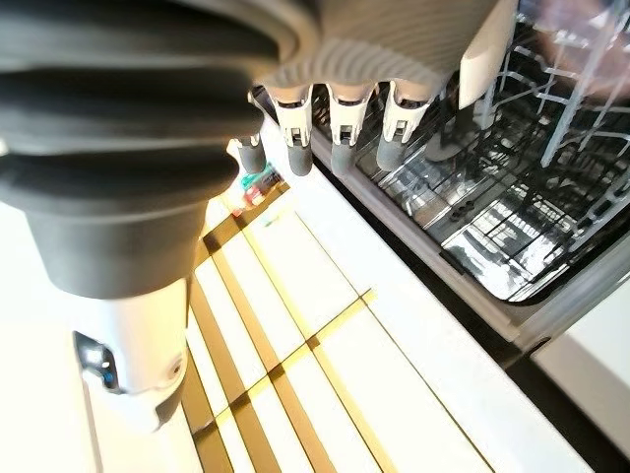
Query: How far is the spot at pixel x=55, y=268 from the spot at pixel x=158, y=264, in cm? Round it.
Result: 2
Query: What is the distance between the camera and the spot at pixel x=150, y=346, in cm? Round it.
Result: 8
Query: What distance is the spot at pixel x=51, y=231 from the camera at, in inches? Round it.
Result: 2
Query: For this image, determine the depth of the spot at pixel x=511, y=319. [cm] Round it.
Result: 32
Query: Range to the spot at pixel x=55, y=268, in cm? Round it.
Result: 6
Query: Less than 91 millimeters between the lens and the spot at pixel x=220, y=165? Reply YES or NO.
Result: YES
